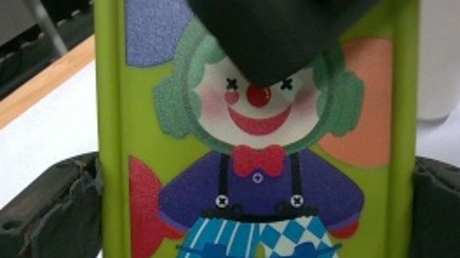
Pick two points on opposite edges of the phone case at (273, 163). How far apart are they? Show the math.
True size ~ 6.9 cm
Opposite edges: (101, 163), (412, 163)
Size in pixels = 412 - 101 = 311 px
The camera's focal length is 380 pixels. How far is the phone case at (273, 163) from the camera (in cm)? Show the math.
Depth = focal length * true size / size in pixels = 380 * 6.9 / 311 = 8.4 cm
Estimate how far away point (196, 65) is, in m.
0.084
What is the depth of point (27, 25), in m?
1.624
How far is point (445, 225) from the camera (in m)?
0.075
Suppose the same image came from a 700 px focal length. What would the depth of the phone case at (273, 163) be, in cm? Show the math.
Depth = focal length * true size / size in pixels = 700 * 6.9 / 311 = 15.5 cm
